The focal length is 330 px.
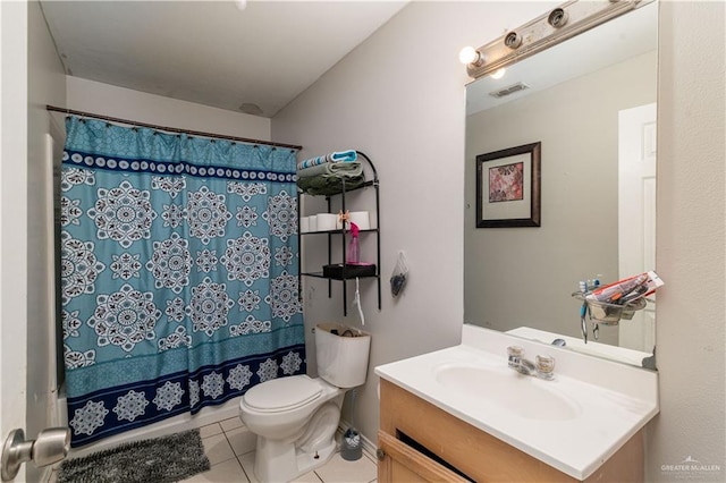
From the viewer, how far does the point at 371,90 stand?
1.95 m

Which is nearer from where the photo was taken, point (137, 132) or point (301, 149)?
point (137, 132)

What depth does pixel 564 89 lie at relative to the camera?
3.84 ft

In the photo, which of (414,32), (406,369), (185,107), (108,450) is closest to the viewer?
(406,369)

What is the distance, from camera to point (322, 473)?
1.80m

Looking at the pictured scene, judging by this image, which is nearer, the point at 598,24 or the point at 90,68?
the point at 598,24

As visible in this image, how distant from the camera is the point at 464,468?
900 mm

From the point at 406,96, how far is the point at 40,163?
190 cm

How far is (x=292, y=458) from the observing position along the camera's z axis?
177 centimetres

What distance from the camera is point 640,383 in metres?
0.95

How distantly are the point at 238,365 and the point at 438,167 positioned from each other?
1953 mm

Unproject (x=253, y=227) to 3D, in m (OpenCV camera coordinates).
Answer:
(-0.80, -0.10, 2.45)

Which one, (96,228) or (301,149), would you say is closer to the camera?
(96,228)

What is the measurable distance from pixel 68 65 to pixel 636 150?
3148 millimetres

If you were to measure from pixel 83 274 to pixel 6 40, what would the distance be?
6.16ft

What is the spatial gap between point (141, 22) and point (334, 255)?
1.70 meters

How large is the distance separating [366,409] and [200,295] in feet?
4.34

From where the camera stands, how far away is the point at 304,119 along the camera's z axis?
2623mm

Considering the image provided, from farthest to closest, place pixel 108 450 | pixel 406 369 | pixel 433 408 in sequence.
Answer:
pixel 108 450, pixel 406 369, pixel 433 408

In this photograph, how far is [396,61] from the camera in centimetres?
177

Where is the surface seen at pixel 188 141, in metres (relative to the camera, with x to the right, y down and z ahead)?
(-1.18, -0.68, 2.25)

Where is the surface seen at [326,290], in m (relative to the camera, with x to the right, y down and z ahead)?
(-0.26, 0.35, 2.38)

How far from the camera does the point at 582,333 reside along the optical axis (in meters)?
1.11
